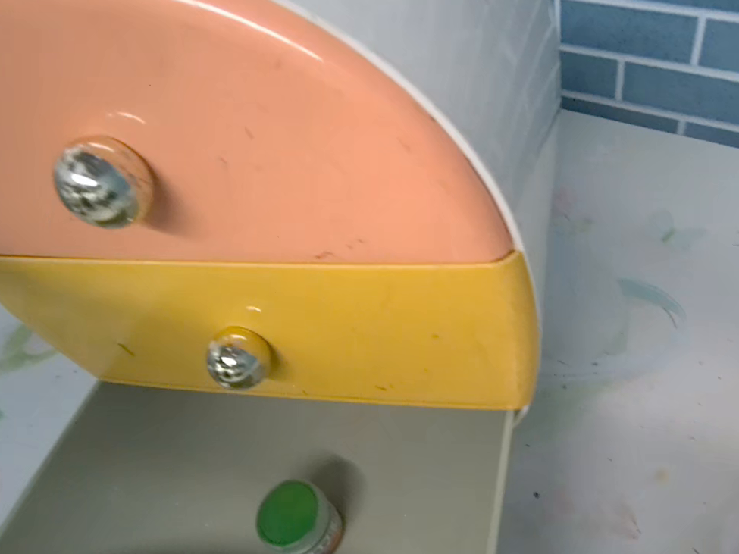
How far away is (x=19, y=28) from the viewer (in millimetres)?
156

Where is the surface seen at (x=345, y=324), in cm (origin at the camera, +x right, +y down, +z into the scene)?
(-0.7, 1.8, 19.6)

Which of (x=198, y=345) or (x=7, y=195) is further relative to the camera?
(x=198, y=345)

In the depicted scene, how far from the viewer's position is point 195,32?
0.461ft

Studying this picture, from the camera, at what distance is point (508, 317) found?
6.70 inches

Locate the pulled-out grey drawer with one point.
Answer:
(155,483)

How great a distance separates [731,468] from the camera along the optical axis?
0.809 ft

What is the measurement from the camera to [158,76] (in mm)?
151

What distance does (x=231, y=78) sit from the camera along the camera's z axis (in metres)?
0.145

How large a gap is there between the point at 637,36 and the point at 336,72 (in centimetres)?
41.1

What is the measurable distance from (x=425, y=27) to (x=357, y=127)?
0.115 feet

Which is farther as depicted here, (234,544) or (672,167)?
(672,167)

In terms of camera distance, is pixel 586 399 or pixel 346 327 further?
pixel 586 399

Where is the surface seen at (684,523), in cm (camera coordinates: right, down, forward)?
(17.2, 12.5, 23.7)

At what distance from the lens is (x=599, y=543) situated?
245mm

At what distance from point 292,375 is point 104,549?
138mm

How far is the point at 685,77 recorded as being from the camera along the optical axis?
1.409 feet

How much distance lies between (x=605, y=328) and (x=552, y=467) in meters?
0.106
